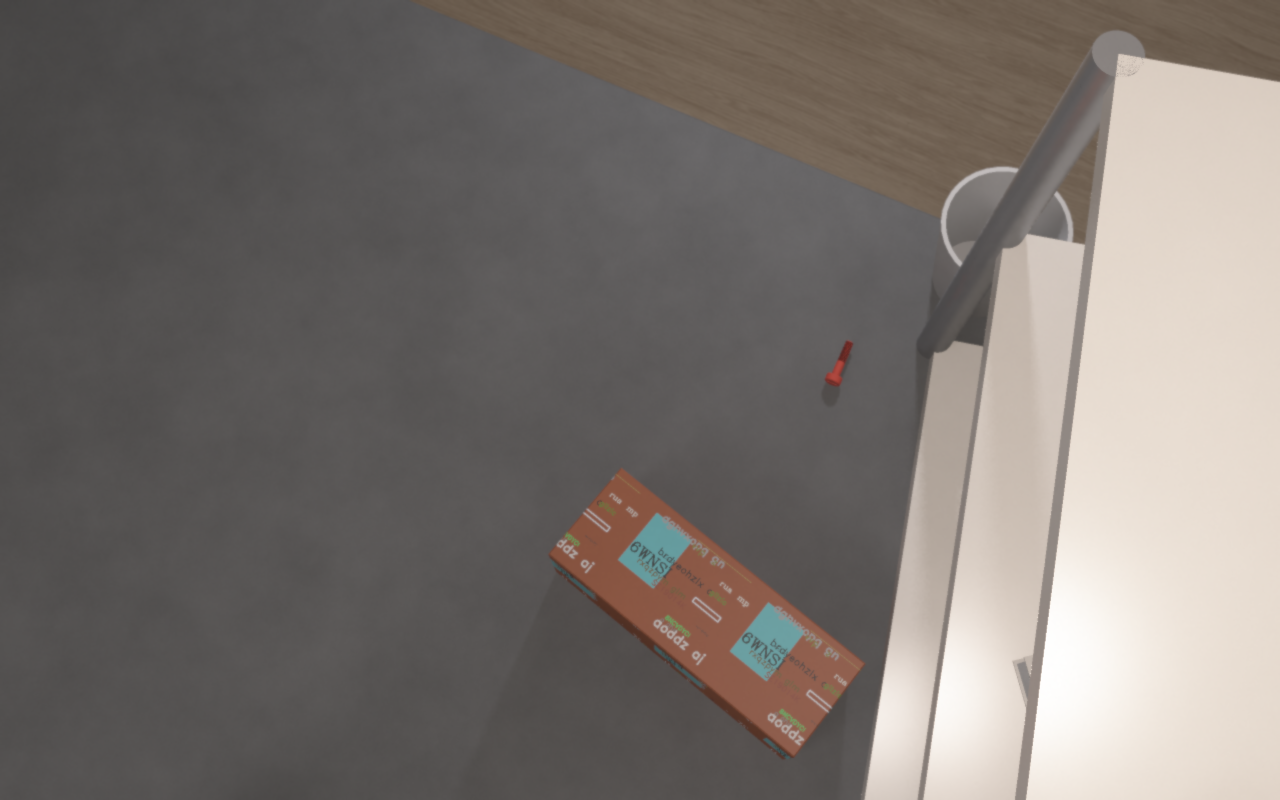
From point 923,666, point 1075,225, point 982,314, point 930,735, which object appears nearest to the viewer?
point 930,735

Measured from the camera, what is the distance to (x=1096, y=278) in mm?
527

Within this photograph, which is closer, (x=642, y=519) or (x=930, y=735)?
(x=930, y=735)

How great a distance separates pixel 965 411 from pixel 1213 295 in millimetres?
373

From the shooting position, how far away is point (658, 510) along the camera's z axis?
2.688 feet

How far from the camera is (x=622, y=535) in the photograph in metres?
0.81

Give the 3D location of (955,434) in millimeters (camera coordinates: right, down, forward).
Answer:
(210, 23, 890)

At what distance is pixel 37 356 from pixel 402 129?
11.81 inches

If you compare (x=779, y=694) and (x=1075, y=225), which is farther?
(x=1075, y=225)

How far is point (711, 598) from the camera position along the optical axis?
804mm

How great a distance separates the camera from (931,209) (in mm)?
1780

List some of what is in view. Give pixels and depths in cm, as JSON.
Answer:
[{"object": "bolt", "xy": [839, 365], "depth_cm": 91.1}]

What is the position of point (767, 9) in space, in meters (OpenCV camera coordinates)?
(0.178, -0.546, 1.865)

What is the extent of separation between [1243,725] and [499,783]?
0.49m

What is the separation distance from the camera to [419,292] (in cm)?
93.7

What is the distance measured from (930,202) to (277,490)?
44.66 inches

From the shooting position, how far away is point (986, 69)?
6.026 feet

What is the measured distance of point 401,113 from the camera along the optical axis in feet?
3.20
